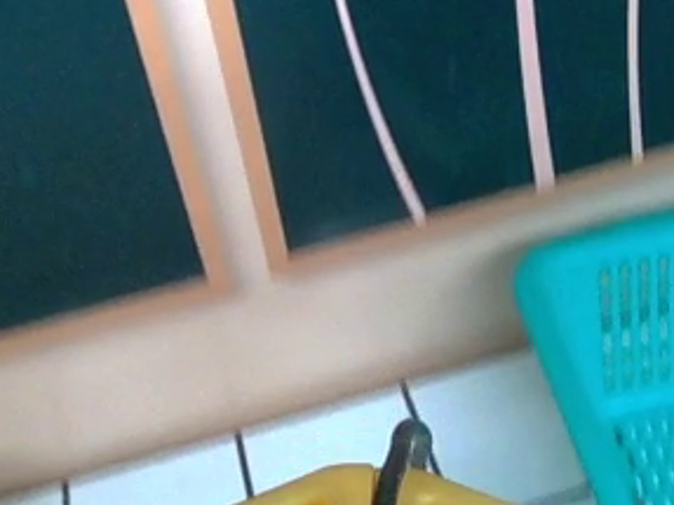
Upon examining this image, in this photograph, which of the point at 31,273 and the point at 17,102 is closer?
the point at 17,102

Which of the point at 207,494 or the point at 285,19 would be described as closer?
the point at 285,19

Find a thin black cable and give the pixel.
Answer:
[395,477]

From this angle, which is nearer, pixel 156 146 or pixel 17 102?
pixel 17 102

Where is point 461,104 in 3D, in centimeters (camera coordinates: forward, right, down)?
(45.1, 6.1, -7.3)

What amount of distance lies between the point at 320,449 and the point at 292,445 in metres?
0.017

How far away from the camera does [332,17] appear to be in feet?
1.321

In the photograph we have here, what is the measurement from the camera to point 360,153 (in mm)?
455

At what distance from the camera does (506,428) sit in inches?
20.62

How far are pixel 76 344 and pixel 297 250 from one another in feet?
0.403

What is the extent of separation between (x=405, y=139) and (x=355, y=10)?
7.7cm

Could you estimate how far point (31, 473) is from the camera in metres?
0.535

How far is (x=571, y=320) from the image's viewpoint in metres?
0.479

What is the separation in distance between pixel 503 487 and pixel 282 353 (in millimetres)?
139

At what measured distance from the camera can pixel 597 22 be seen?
1.448ft

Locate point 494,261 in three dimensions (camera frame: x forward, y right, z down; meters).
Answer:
(0.528, 0.089, 0.005)

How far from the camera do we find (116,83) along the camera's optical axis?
0.396 m

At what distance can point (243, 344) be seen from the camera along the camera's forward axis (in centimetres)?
51.6
